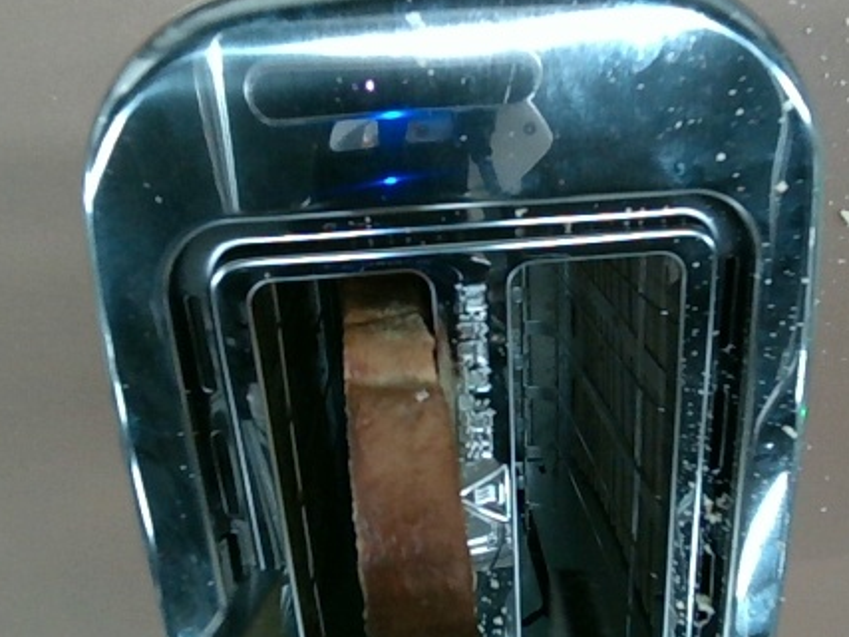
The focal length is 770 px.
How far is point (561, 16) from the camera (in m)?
0.136
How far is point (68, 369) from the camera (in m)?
0.339
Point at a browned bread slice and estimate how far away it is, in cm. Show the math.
Pixel: (414, 526)
Edge pixels: (356, 539), (465, 526)
Span in the image = sqrt((465 - 356)**2 + (539 - 526)**2) = 110 px
Actual span ~ 1.8 cm
Distance = focal length * actual span / span in the image = 770 * 1.8 / 110 = 12.6 cm
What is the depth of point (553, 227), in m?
0.150
